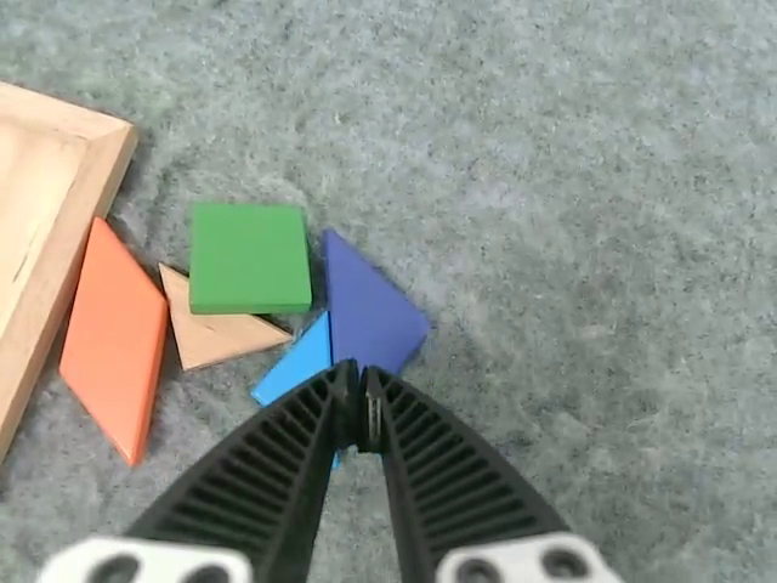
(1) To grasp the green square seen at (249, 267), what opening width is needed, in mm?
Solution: 34 millimetres, roughly.
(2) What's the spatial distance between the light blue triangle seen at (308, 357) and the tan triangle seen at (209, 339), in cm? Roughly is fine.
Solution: Close to 3 centimetres.
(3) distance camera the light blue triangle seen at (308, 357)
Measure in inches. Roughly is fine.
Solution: The light blue triangle seen at (308, 357) sits about 7 inches away.
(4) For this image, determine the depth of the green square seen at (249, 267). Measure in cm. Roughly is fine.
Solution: 17 centimetres, roughly.
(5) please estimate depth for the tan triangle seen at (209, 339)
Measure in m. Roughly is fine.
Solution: Looks like 0.17 metres.
